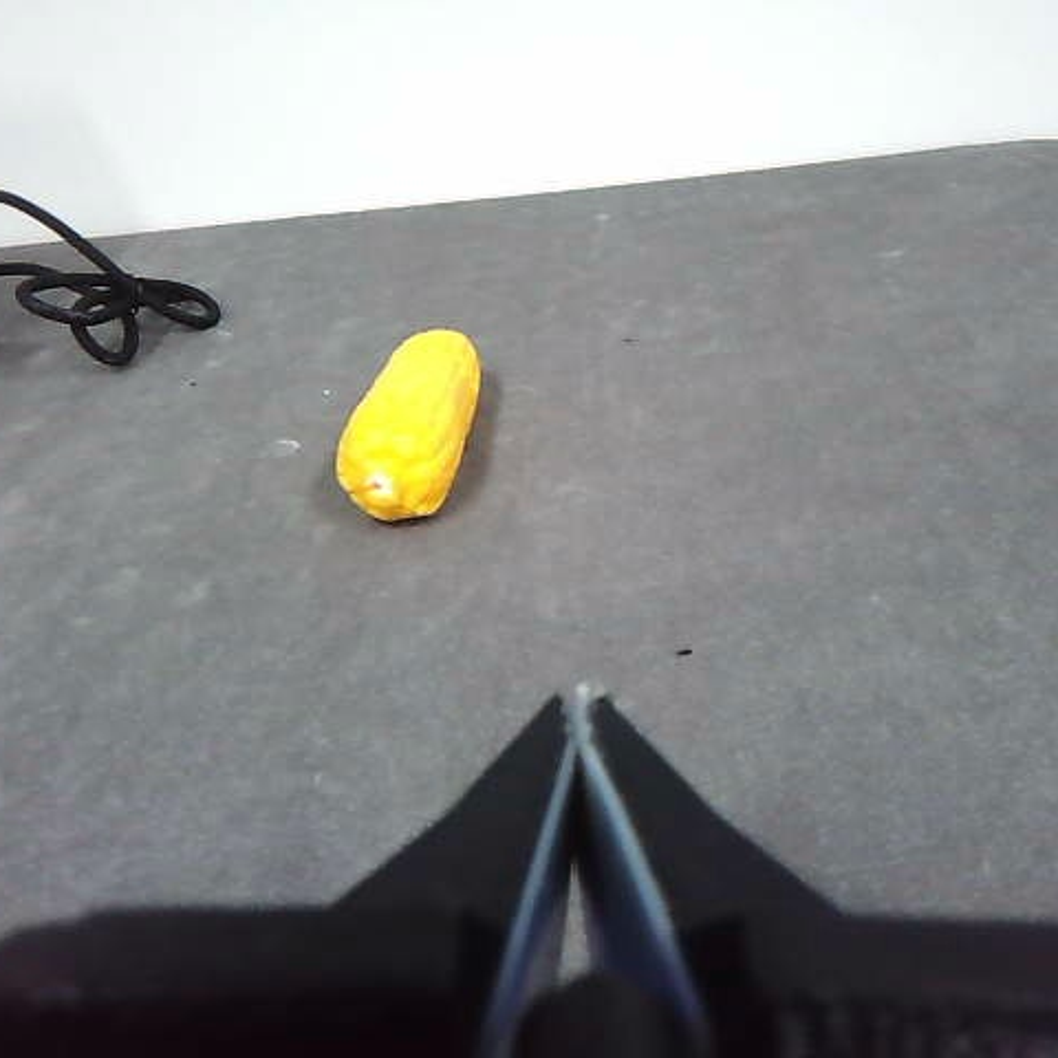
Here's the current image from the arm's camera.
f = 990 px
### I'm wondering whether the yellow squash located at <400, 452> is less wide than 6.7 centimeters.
yep

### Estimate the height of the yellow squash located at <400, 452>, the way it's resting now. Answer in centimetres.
around 3.7 centimeters

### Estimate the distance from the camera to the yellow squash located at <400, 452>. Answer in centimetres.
around 36.6 centimeters

